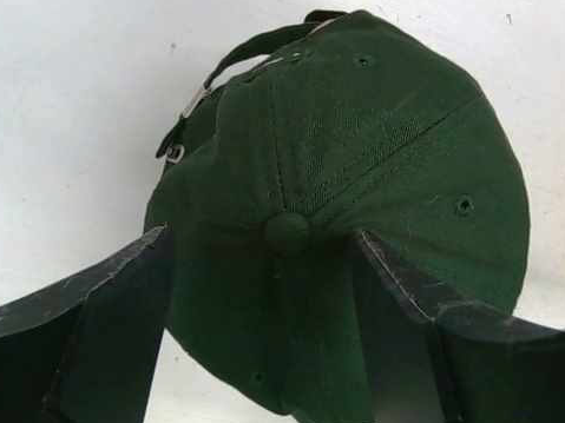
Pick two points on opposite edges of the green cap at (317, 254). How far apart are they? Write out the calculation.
Physical span ≈ 15.2 cm
Edges: (228, 382), (452, 62)
Span in pixels = √((452 − 228)² + (382 − 62)²) = 391 px
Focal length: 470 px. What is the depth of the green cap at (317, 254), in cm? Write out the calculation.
Depth = focal length × physical span ÷ span in pixels = 470 × 15.2 ÷ 391 = 18.3 cm
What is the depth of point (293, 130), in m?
0.166
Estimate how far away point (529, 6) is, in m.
0.439
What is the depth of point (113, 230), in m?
0.410
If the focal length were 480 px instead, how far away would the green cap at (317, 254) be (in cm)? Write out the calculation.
Depth = focal length × physical span ÷ span in pixels = 480 × 15.2 ÷ 391 = 18.7 cm
